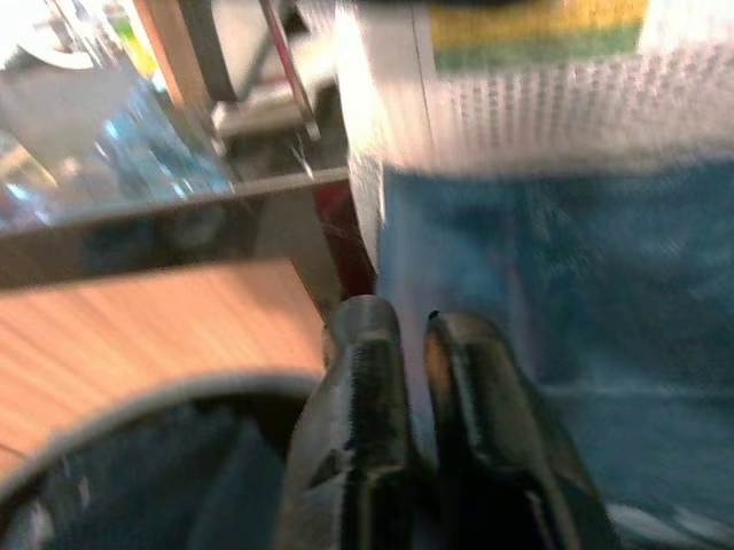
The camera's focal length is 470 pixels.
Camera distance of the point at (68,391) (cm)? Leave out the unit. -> 75.7
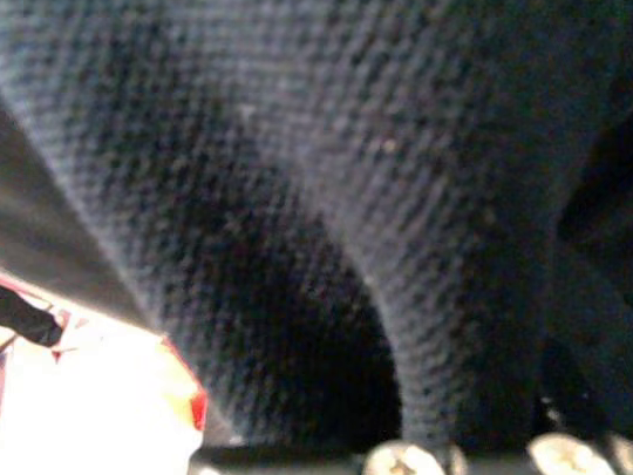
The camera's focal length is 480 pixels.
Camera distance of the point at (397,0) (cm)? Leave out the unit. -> 6.0
